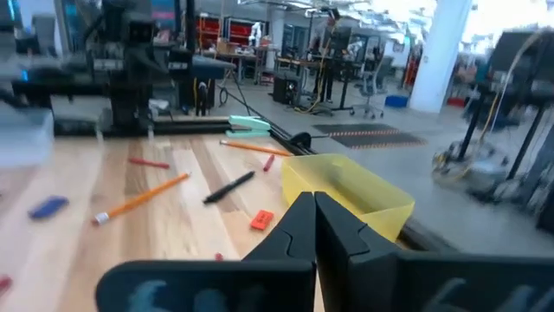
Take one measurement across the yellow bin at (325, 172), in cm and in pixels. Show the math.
Physical size ≈ 20.1 cm
Edges: (281, 167), (411, 213)
Apparent size = √((411 − 281)² + (213 − 167)²) = 138 px
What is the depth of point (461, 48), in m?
4.706
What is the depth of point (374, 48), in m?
4.835
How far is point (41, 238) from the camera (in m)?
0.332
